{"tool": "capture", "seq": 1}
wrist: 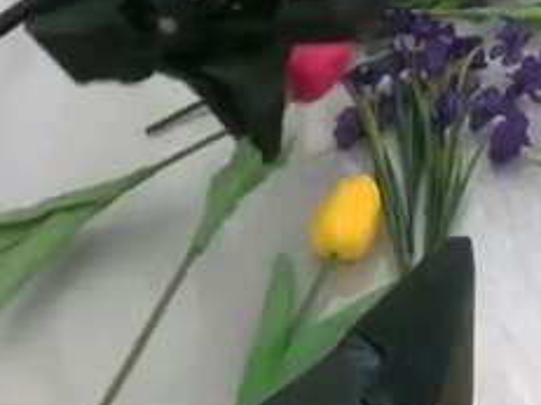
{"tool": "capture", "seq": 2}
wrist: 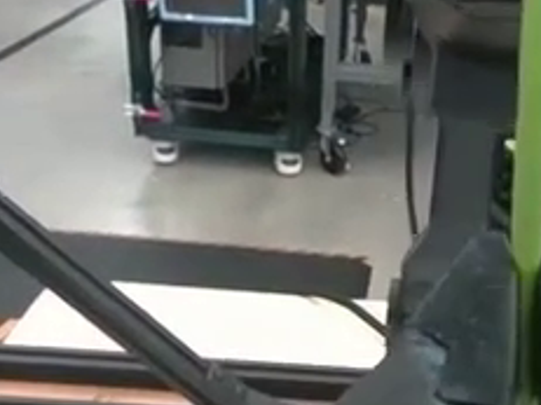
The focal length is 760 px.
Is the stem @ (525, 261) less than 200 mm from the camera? Yes.
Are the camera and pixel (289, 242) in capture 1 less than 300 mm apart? No.
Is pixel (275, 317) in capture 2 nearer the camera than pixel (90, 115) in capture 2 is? Yes.
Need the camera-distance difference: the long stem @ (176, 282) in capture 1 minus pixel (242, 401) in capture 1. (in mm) Approx. 58 mm.
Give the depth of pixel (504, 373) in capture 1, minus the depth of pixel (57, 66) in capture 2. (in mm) -3341 mm.
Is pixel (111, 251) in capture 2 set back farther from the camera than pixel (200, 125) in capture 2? No.
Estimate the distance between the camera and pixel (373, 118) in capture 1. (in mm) Approx. 457 mm.
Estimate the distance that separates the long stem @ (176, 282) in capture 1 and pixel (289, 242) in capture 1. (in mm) Approx. 61 mm.
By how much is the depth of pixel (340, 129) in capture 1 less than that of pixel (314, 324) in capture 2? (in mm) 228 mm.
